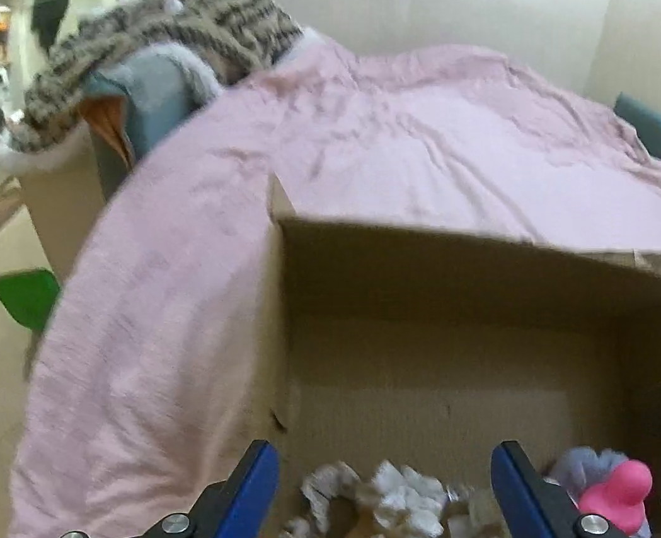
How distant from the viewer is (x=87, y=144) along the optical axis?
0.54 m

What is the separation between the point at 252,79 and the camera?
0.69 meters

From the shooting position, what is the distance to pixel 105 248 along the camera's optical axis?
0.34 meters

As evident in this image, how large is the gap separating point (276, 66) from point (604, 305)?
2.623ft

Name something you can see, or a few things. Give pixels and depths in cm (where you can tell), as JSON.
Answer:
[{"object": "pink bed cover", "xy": [390, 122], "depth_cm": 87.6}, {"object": "striped blanket", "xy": [171, 33]}, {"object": "open cardboard box", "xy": [478, 318], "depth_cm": 26.0}]

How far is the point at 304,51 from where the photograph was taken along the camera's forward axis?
88.2cm

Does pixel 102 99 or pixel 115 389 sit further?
pixel 102 99

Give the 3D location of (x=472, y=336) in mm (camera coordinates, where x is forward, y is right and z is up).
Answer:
(264, 102, -47)

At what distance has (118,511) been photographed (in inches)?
7.69

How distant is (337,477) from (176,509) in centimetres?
11.3

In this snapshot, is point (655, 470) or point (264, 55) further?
point (264, 55)

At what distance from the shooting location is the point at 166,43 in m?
0.49

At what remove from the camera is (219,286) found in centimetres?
35.1

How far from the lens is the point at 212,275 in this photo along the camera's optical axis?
35.9 cm

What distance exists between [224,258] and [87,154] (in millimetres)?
404

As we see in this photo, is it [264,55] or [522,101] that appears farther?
[522,101]

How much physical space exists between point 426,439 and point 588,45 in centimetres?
195.3

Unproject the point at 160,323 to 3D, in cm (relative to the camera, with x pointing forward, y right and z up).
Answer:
(30.9, -14.6, -4.0)
